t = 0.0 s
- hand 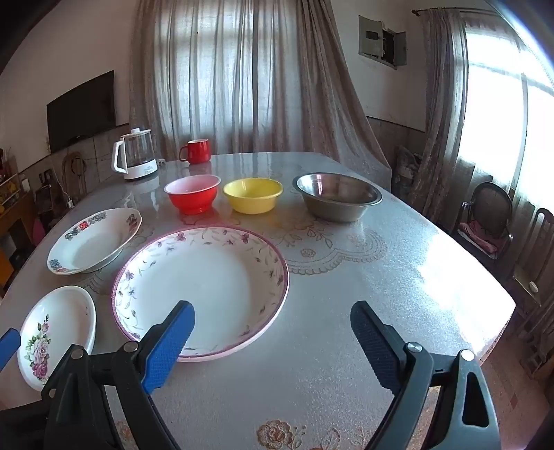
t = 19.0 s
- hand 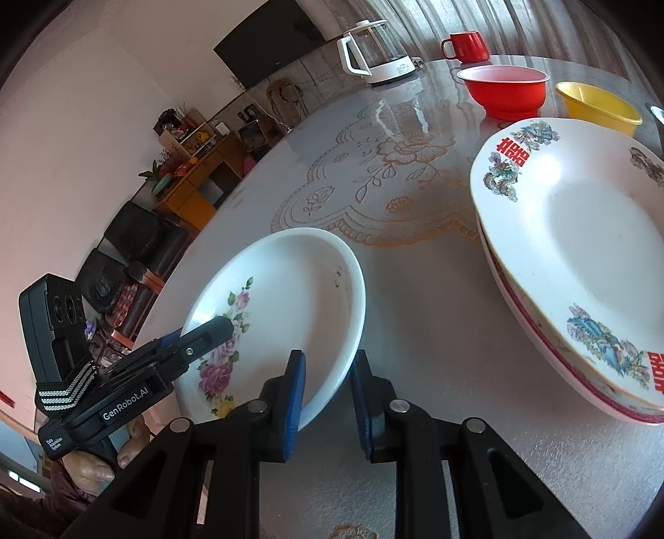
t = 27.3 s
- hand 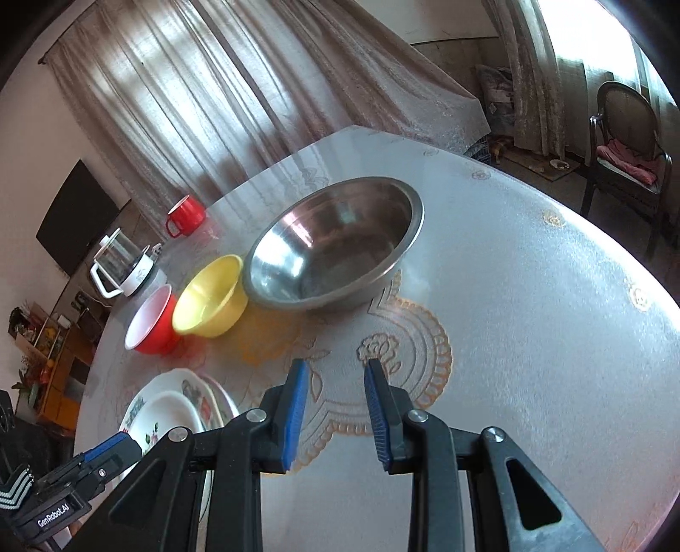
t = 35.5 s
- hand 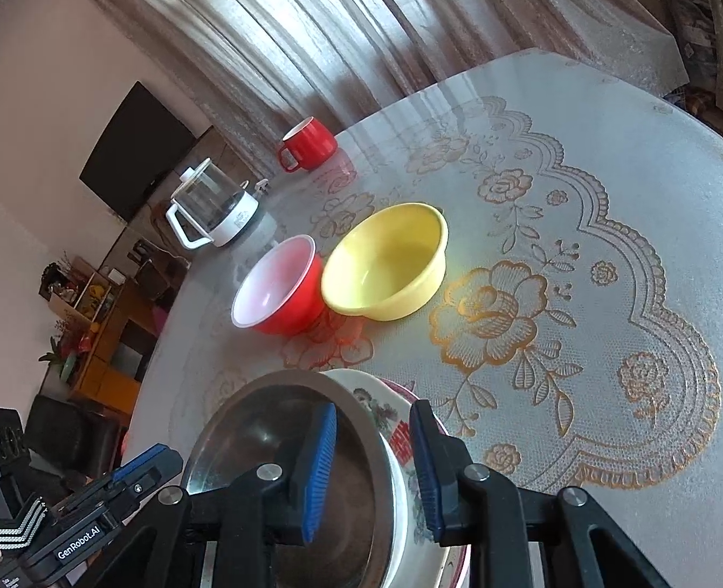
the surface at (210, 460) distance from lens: 18.5 cm
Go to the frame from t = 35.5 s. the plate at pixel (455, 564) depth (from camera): 10.6 cm
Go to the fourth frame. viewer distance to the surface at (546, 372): 17.0 cm
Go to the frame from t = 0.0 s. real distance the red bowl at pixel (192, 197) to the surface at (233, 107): 163.1 cm
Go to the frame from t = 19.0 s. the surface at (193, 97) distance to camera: 200.8 cm
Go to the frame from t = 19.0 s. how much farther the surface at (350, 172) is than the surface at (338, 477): 15.0 cm
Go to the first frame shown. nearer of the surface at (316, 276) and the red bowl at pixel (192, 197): the surface at (316, 276)
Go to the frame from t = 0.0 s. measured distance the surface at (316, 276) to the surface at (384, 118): 261.1 cm
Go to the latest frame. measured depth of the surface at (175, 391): 43.1 cm
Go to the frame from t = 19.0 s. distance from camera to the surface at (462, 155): 18.1 cm
